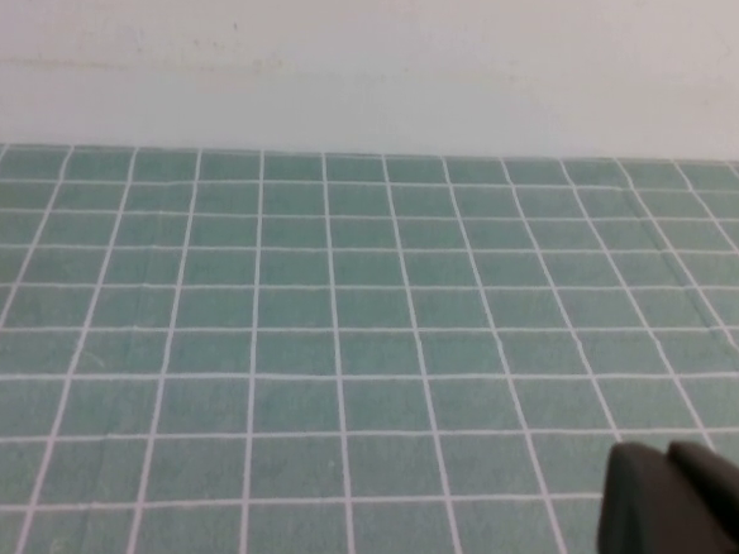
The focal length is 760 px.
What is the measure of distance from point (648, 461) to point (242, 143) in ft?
1.620

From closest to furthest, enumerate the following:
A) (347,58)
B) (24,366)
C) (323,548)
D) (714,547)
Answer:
(714,547), (323,548), (24,366), (347,58)

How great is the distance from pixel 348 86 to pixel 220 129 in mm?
98

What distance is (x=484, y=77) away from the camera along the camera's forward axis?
1.795ft

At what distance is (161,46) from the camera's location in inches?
20.32

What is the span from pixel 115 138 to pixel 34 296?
170 mm

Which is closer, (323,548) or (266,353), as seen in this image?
(323,548)

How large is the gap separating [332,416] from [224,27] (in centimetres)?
28.1

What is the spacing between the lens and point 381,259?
0.480m

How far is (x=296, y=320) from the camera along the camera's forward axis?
431 mm

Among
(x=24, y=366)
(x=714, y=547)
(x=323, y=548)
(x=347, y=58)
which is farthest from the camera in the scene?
(x=347, y=58)

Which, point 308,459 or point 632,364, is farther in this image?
point 632,364

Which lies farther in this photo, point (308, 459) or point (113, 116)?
point (113, 116)

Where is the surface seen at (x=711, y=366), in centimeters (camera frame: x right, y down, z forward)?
(19.2, 5.0, 43.8)

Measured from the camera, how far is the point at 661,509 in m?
0.092

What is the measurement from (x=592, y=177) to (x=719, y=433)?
0.237 m

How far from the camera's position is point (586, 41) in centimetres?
53.8

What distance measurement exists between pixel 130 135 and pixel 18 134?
79 mm

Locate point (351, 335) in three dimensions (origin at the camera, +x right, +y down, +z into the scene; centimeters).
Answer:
(-1.0, 3.3, 42.6)

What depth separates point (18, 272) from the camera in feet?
1.449

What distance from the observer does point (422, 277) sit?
0.471 metres

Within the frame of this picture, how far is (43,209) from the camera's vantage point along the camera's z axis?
49.0 cm

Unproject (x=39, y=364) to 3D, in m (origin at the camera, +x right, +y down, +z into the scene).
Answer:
(-0.169, 0.045, 0.390)
